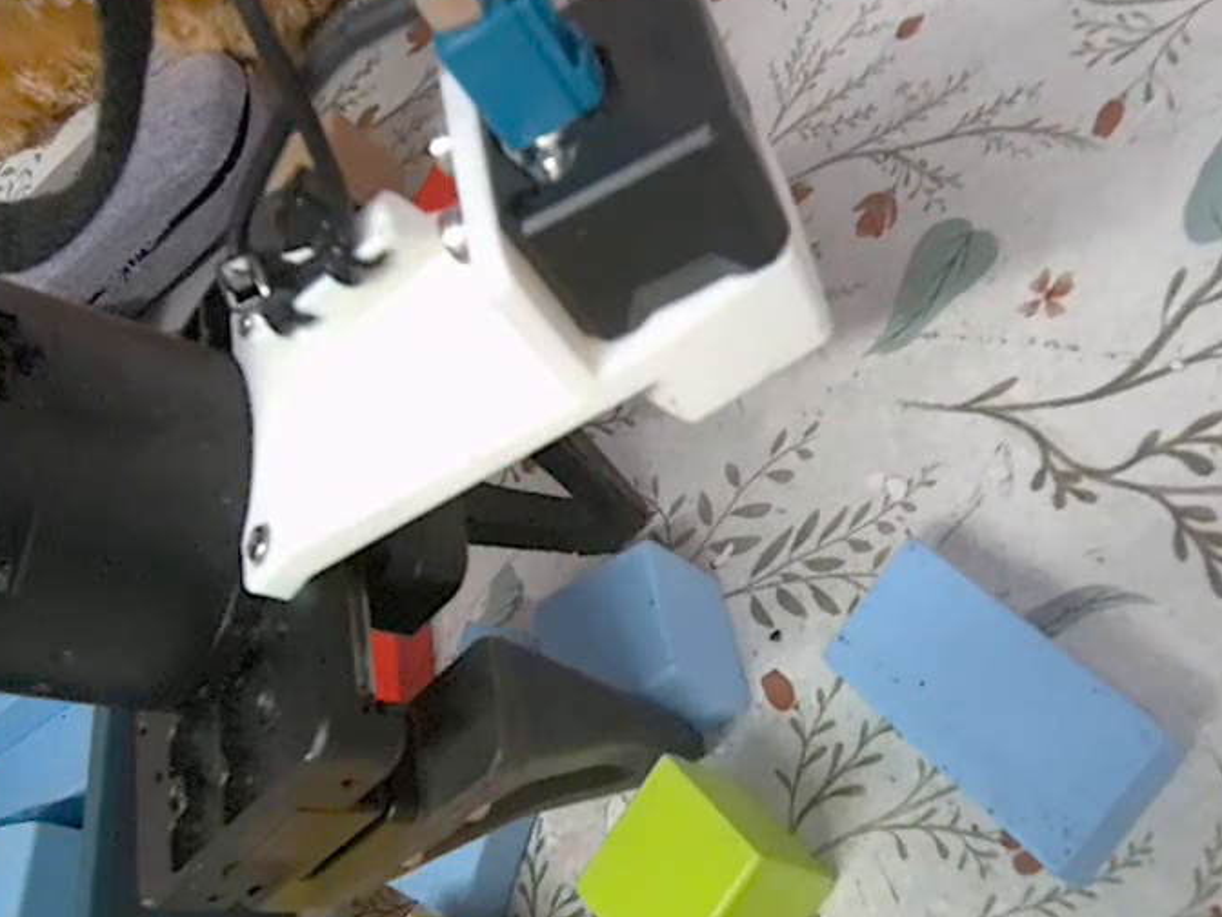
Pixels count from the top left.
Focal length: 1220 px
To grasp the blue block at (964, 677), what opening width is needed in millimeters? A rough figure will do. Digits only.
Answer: 28
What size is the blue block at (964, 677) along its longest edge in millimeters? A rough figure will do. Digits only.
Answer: 61
